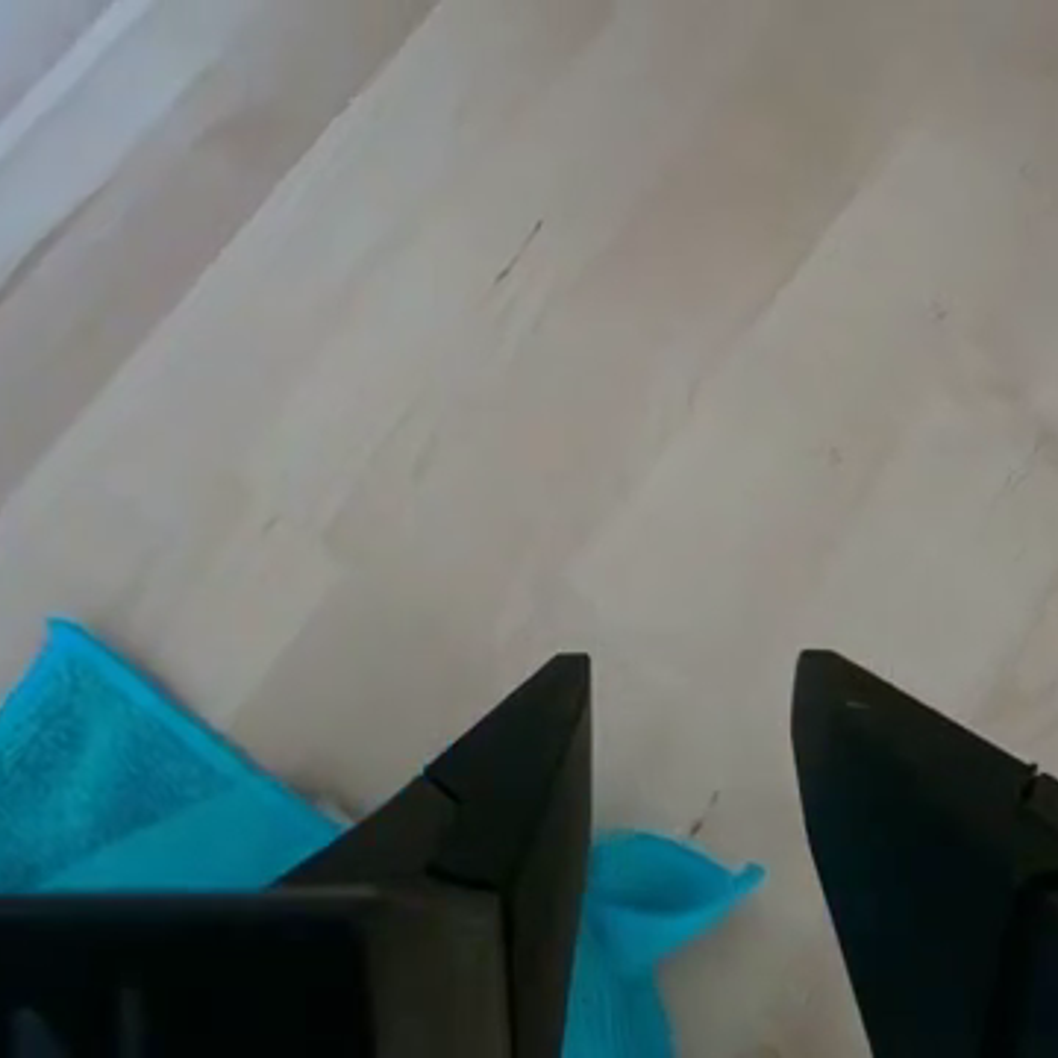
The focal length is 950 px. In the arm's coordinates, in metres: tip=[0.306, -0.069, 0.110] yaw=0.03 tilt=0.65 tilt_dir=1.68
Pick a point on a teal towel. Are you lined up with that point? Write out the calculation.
Teal towel: at (101, 797)
Where the gripper would land if it went straight down: (674, 772)
Error right in the image ~ -0.142 m
Error up in the image ~ -0.006 m
Image right, in the arm's axes = (cos(yaw), sin(yaw)) = (cos(0.03), sin(0.03)) = (1.000, 0.030)
Image up, in the arm's axes = (-sin(yaw), cos(yaw)) = (-0.030, 1.000)
Move = error right * image right + error up * image up = -0.142 * (1.000, 0.030) + (-0.006) * (-0.030, 1.000) = (-0.142, -0.010) m
New position = tip + move = (0.306, -0.069) + (-0.142, -0.010) = (0.164, -0.079) m
Length of the move = sqrt((-0.142)**2 + (-0.010)**2) = 0.142 m
Lined up (within 0.02 m)? 0.142 >= 0.02, so no
